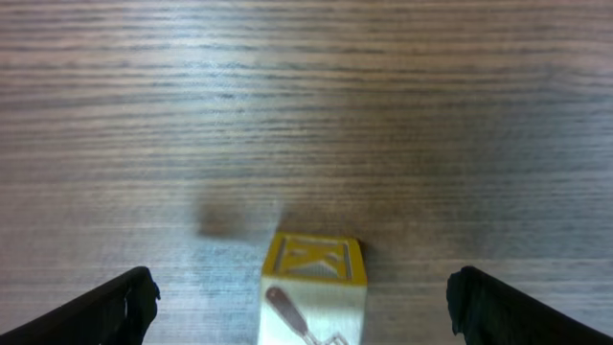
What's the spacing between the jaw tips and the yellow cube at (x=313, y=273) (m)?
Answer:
0.010
